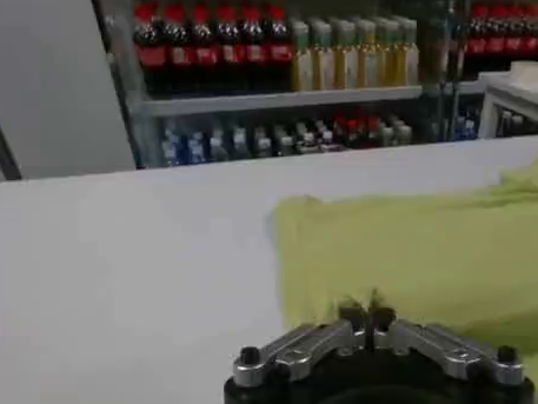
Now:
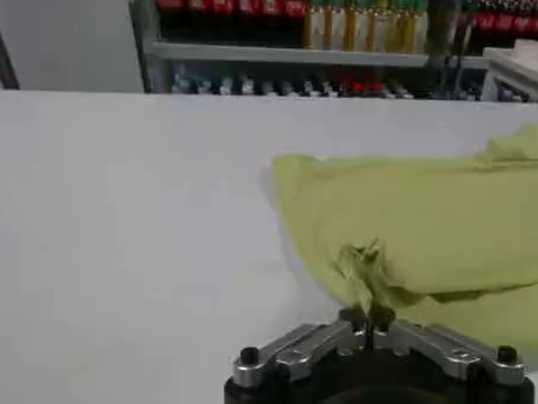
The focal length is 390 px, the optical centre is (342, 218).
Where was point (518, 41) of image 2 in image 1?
[514, 64]
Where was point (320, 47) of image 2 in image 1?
[311, 89]
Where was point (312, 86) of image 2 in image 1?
[306, 128]
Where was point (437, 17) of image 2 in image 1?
[426, 46]
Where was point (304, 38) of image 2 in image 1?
[293, 82]
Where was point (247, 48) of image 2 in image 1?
[236, 98]
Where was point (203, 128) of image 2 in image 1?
[182, 211]
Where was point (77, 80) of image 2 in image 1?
[69, 143]
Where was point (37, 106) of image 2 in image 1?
out of view
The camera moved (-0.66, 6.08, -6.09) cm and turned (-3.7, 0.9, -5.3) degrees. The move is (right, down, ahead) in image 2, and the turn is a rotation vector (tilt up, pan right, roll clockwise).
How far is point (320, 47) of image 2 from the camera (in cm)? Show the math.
In image 1: (311, 89)
Lens distortion: small
With the camera's turn undone = (311, 89) rotated by (3.7, -0.9, 5.3) degrees = (318, 58)
Shift in y = 58 - 47 = 11 px
Pixels from centre = 58 - 218 = -160 px
Depth = (focal length * move down - pixels from centre * move ahead) / shift = (390 * 6.08 - (-160) * (-6.09)) / 11 = (2371.2 - 974.4) / 11 = 1396.8 / 11 = 127.0 cm
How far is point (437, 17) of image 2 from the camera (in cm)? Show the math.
In image 1: (426, 46)
Lens distortion: small
With the camera's turn undone = (426, 46) rotated by (3.7, -0.9, 5.3) degrees = (439, 24)
Shift in y = 24 - 17 = 7 px, too small to triangulate
Depth ~ 128.2 cm
